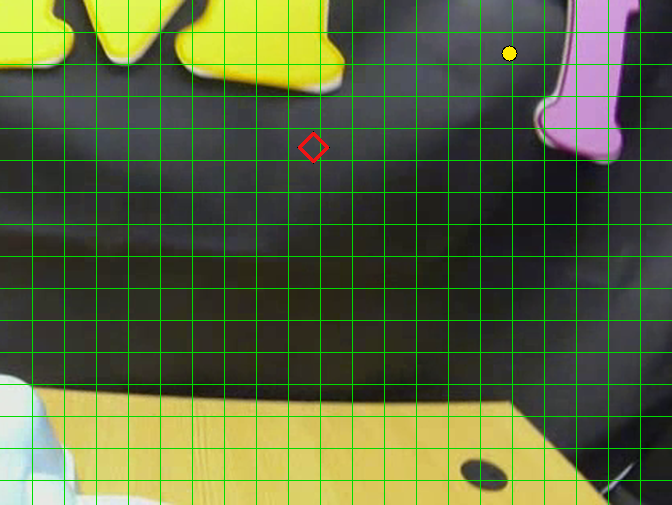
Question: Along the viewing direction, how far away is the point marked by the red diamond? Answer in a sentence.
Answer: The range from the camera to the point marked by the red diamond is 0.437 metres.

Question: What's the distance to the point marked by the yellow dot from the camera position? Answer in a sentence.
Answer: From the lens, the point marked by the yellow dot is about 0.468 metres away.

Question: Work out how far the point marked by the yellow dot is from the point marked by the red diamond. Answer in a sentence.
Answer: The point marked by the yellow dot and the point marked by the red diamond sit about 0.244 metres from each other.

